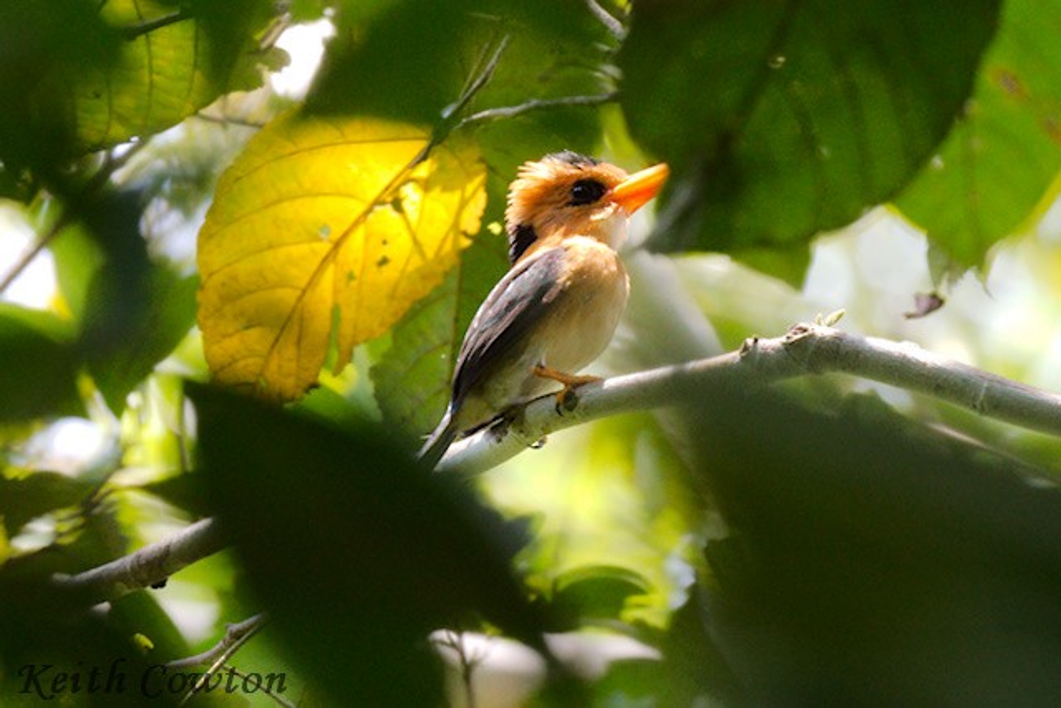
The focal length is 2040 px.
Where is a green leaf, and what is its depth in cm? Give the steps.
Location: (123, 297)
Edges: (108, 196), (123, 408)
Size in the image = sqrt((123 - 108)**2 + (408 - 196)**2) = 213 px
True size ~ 10.1 cm
Distance from the camera = focal length * true size / size in the image = 2040 * 10.1 / 213 = 96.7 cm
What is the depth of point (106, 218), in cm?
95.2
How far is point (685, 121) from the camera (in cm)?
114.9
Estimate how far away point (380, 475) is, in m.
0.890
